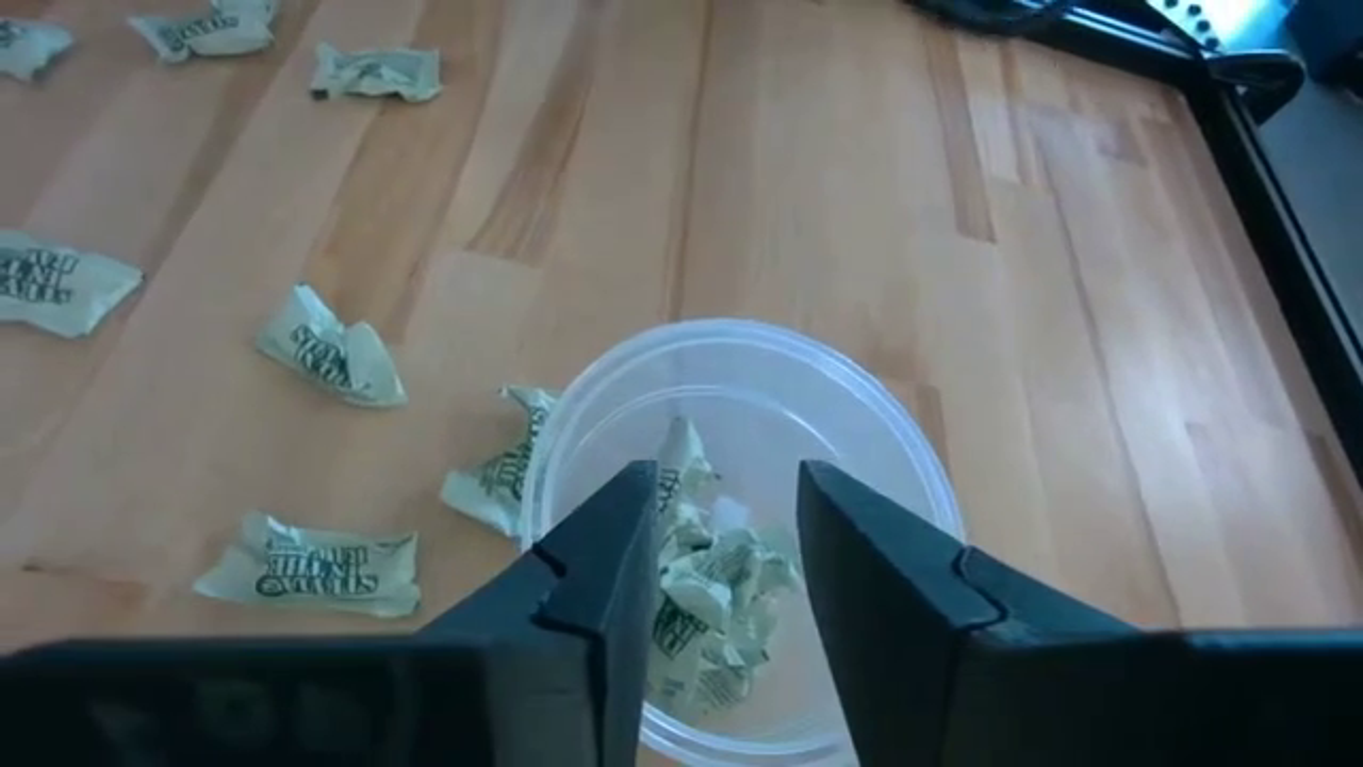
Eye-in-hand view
What's the biggest dimension of the green-and-white packet located at <333, 352>, in centimeters? No need to be exact. Number only.
=> 5
Am I right that the green-and-white packet located at <333, 352> is wider than 4.7 cm? True or false?
=> False
what is distance of the green-and-white packet located at <333, 352> to the camera
Report lengths in centimeters. No need to be exact. Number only.
=> 23
